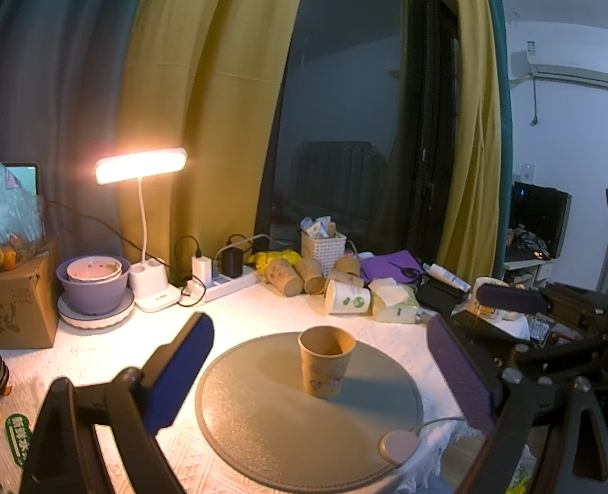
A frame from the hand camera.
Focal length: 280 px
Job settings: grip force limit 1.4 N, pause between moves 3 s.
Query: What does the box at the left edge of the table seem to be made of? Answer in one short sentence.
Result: It seems to be made of cardboard.
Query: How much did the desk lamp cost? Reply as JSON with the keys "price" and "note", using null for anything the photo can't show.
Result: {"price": null, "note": "The photo doesn't show what the lamp cost."}
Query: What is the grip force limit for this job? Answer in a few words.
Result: 1.4 N
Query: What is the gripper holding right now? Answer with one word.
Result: Nothing
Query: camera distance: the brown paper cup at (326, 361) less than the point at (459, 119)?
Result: yes
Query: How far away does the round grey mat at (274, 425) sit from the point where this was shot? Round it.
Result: The round grey mat at (274, 425) sits about 29 cm away.
